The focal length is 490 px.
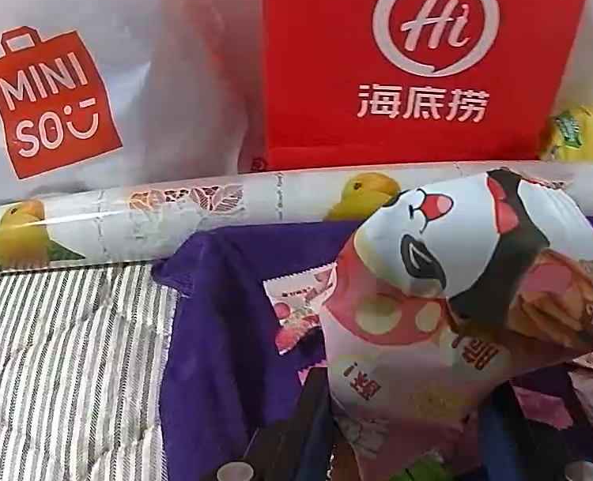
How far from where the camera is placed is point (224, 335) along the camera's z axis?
0.259m

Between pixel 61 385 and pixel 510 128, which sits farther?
pixel 510 128

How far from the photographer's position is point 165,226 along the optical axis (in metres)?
0.310

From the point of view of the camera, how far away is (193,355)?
244 millimetres

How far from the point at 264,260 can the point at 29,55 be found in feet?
0.677

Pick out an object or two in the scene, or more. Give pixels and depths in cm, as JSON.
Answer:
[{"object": "purple cloth bin", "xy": [209, 342], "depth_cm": 25.0}, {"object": "panda-print snack bag", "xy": [461, 294], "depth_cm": 8.5}, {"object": "striped bed", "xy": [18, 382], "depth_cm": 27.2}]

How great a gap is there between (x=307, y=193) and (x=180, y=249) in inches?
3.57

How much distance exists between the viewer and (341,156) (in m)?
0.365

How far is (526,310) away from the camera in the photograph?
7.8 cm

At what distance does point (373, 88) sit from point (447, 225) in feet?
0.866

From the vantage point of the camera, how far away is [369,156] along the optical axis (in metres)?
0.364

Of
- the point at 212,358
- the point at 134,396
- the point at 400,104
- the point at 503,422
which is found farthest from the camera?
the point at 400,104

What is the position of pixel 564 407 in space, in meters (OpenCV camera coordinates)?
(0.137, 0.089, 0.216)

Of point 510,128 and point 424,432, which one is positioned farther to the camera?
point 510,128

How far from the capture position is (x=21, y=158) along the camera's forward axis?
302mm

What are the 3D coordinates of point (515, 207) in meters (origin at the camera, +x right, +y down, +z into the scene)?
(0.041, -0.007, 0.084)

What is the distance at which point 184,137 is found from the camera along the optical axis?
32.8cm

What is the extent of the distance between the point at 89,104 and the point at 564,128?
39.2cm
